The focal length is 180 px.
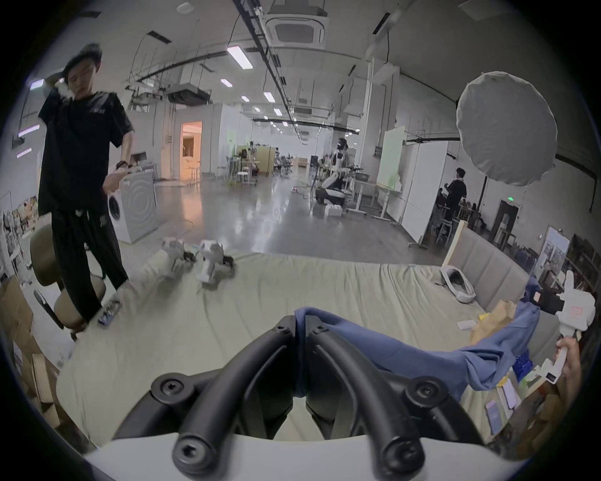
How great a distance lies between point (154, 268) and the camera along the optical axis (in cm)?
72.8

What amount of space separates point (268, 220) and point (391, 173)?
288.3 centimetres

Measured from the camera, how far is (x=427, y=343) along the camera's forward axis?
1.713ft

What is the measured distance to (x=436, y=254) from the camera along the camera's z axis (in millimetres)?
2456

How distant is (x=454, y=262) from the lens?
3.183 feet

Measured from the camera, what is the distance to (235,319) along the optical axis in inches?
22.90

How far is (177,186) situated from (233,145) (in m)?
2.881

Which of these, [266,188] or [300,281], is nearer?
[300,281]

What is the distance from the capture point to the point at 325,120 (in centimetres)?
610.8

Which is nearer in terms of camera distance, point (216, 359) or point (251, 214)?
point (216, 359)

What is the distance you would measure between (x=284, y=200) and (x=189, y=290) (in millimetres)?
3583

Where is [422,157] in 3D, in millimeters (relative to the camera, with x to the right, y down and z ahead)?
(2233, -1547, 2520)

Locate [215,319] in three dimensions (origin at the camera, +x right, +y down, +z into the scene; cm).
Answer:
(-30.9, 28.4, 55.9)

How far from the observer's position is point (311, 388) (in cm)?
8.1

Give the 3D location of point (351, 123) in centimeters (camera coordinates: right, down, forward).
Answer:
(206.9, -471.9, 594.1)

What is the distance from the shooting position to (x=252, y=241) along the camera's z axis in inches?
86.33

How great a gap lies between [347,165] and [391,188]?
1144mm

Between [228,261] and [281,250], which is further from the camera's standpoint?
[281,250]

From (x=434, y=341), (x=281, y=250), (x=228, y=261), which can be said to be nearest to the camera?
(x=434, y=341)

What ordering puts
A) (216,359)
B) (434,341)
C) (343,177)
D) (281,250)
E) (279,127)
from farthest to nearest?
(279,127), (343,177), (281,250), (434,341), (216,359)

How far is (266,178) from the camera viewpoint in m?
6.426

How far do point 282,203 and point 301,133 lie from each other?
163.03 inches

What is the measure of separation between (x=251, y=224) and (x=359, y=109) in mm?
6125
